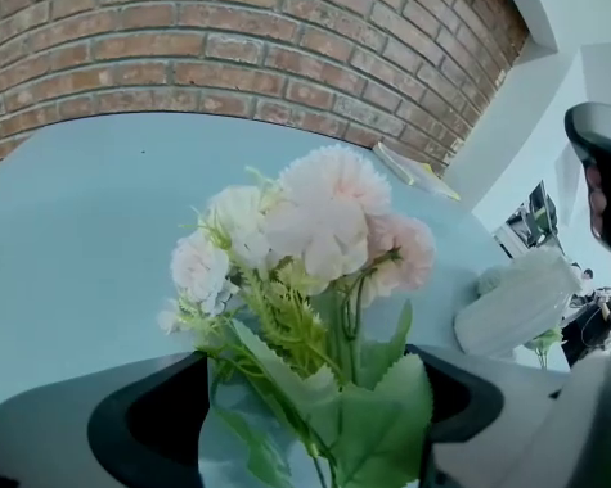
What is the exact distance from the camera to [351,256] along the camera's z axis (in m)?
0.091

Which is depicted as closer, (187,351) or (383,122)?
(187,351)

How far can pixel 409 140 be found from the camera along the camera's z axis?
532 mm

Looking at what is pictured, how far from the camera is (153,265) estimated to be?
0.118 meters

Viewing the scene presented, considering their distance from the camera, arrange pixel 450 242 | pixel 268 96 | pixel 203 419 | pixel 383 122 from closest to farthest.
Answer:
pixel 203 419 → pixel 450 242 → pixel 268 96 → pixel 383 122

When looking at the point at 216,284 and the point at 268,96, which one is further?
the point at 268,96

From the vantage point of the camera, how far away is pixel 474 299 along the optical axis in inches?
7.99

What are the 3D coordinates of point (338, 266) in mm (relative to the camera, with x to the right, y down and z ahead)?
(16, 11, 90)

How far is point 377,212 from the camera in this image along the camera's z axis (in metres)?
0.098

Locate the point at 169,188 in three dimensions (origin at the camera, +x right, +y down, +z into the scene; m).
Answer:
(-0.140, -0.059, 0.174)

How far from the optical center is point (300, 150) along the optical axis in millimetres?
341

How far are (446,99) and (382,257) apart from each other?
0.676 meters

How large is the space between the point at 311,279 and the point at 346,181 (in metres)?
0.053

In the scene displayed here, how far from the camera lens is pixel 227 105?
0.361m

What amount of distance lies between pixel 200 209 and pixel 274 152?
0.188m

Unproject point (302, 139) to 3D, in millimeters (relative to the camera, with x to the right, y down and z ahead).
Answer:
(-6, -226, 394)

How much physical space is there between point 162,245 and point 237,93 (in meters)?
0.391

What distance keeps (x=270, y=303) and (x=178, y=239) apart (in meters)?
0.101

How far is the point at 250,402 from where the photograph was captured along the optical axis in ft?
0.307

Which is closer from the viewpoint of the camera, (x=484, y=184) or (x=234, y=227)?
(x=234, y=227)

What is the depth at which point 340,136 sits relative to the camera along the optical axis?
0.485 meters

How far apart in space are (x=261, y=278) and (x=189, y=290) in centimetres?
4.3

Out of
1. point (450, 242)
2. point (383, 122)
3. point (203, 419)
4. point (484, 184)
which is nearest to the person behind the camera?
point (203, 419)
